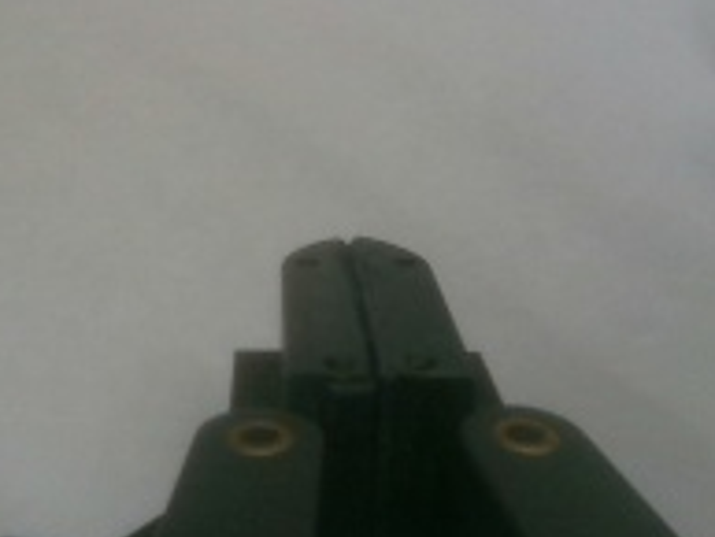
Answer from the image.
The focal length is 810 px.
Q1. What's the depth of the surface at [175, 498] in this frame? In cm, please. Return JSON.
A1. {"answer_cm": 6.5}

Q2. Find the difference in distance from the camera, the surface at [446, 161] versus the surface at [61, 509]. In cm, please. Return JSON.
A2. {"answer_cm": 3.4}

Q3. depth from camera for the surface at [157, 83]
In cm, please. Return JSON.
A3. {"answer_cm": 17.9}

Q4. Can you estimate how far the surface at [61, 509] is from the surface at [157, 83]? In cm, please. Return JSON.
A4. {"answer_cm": 9.4}

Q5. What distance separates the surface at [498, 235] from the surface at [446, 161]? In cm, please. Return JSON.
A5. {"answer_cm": 2.0}

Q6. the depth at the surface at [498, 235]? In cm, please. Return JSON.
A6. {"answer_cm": 16.4}

